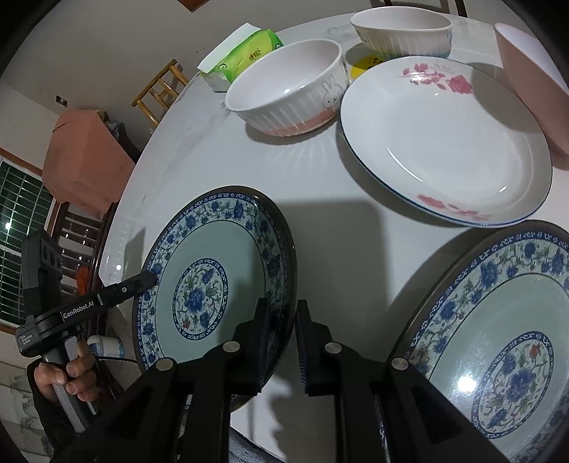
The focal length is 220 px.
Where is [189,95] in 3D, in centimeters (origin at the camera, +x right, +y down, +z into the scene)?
(-24.0, -39.5, 43.8)

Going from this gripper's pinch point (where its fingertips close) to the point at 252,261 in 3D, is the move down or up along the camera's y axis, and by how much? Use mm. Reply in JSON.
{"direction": "up", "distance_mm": 25}

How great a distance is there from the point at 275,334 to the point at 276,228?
0.067 m

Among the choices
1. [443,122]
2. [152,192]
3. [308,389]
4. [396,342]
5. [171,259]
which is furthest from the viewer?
[152,192]

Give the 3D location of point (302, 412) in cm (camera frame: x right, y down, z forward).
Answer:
(1.4, 11.2, 11.6)

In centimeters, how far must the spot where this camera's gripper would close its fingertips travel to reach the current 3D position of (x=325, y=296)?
2.8

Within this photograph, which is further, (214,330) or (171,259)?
(171,259)

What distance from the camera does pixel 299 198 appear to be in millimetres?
167

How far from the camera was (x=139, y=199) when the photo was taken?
35.8cm

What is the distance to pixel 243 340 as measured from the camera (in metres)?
0.085

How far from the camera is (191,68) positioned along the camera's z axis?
0.941 meters

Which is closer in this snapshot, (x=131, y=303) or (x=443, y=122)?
(x=443, y=122)

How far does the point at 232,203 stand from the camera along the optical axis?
0.582ft

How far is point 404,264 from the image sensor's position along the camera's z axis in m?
0.115

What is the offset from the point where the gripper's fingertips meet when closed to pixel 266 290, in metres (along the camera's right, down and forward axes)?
(-0.011, -0.007, 0.014)

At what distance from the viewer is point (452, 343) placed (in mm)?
81

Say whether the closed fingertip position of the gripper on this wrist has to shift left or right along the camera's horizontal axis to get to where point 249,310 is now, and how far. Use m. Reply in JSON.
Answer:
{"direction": "left", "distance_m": 0.023}

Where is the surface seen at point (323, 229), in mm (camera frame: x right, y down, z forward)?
(30, -11, 149)

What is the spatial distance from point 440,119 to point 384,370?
0.608 ft

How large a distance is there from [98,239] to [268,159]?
7.743 ft

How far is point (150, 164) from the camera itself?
39.4 cm

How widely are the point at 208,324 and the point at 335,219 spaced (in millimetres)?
127

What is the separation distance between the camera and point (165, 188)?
0.300 metres

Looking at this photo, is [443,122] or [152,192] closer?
[443,122]

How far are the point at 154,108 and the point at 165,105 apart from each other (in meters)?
0.419

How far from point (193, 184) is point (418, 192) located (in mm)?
246

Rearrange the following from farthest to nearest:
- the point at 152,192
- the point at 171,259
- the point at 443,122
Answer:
the point at 152,192, the point at 171,259, the point at 443,122
